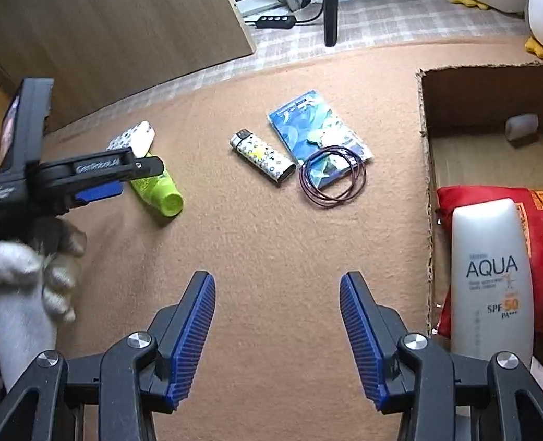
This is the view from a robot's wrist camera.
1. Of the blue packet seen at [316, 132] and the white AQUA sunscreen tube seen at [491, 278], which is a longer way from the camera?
the blue packet
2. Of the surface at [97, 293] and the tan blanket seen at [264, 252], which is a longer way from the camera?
the surface at [97, 293]
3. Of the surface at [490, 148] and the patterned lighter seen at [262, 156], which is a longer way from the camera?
the patterned lighter seen at [262, 156]
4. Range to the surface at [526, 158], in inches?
7.7 inches
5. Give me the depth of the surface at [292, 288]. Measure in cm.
24.4 centimetres
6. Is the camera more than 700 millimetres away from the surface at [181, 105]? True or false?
false
